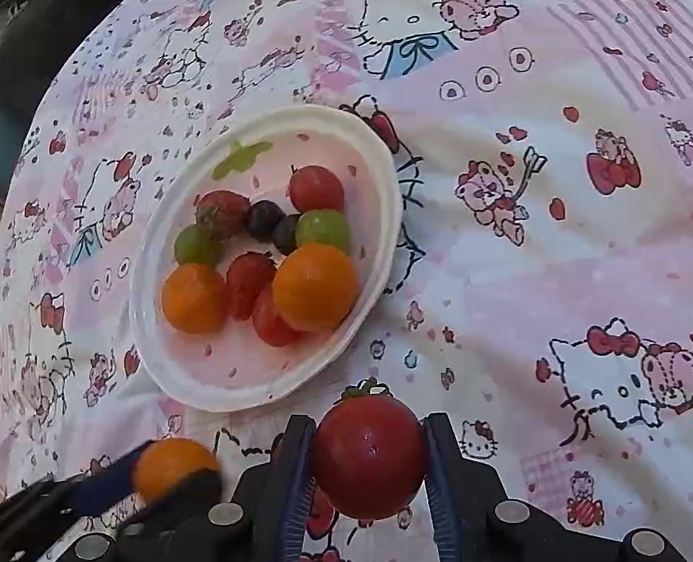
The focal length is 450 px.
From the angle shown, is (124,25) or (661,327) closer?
(661,327)

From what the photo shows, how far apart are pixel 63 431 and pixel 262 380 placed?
205mm

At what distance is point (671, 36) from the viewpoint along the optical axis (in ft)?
0.56

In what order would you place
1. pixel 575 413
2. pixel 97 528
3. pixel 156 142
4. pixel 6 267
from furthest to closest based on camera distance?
pixel 6 267, pixel 156 142, pixel 97 528, pixel 575 413

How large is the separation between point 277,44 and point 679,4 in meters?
0.31

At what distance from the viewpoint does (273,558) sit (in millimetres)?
67

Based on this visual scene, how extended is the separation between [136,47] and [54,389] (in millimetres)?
449

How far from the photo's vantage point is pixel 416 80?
0.25 meters

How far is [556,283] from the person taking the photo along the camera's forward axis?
0.18 meters

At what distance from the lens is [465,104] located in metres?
0.23

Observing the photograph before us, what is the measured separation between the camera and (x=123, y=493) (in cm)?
18.1

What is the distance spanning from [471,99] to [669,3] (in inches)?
5.61

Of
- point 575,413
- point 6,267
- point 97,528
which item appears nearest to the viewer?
point 575,413

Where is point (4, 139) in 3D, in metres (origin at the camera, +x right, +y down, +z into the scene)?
(-0.499, -0.215, 0.502)

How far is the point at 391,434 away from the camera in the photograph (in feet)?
0.35

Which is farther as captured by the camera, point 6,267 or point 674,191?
point 6,267

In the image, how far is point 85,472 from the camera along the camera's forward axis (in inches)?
10.69

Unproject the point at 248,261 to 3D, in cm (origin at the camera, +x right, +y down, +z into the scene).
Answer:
(-5.6, -1.2, 25.4)

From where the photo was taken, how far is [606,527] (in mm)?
128

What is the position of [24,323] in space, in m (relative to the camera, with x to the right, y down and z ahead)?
(-0.327, 0.037, 0.376)

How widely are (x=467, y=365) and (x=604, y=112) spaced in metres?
0.14

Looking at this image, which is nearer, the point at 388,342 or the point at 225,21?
the point at 388,342

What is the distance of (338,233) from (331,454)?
0.15 metres
